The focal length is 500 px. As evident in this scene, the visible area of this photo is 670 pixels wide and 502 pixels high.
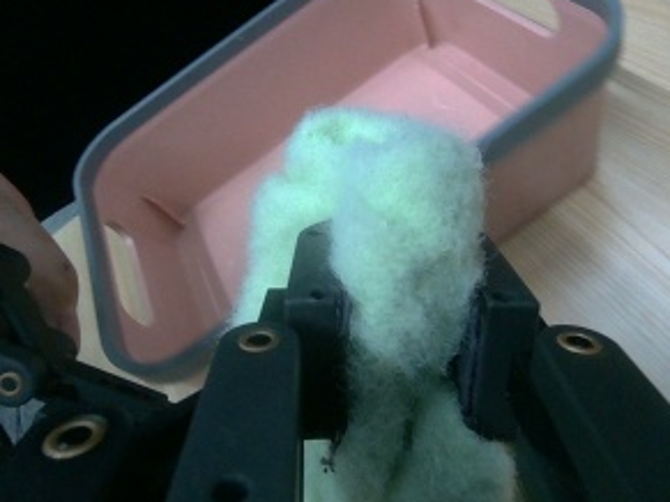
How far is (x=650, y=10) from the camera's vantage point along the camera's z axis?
303 mm

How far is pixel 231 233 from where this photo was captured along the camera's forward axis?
13.76 inches

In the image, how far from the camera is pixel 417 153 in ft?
0.261

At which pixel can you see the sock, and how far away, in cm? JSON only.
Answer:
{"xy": [394, 196], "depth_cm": 7.8}

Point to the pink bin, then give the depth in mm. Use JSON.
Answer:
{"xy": [546, 35], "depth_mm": 256}

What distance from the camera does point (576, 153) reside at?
0.778ft

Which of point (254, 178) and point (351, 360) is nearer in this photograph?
point (351, 360)

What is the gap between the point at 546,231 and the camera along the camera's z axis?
10.21 inches

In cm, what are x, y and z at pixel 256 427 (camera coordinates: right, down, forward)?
(-0.9, 1.9, 5.6)

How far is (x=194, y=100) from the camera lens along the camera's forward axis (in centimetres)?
32.6

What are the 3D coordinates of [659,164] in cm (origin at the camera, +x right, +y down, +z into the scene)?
(16.7, -4.4, 25.3)

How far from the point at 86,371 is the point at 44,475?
0.165 feet

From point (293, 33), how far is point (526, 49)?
14.6 centimetres

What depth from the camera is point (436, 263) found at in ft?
0.259

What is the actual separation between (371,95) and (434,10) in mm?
70

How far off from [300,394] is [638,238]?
9.17 inches

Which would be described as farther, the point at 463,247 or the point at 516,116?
the point at 516,116

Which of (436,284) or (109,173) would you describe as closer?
(436,284)

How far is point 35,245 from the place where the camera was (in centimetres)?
14.6
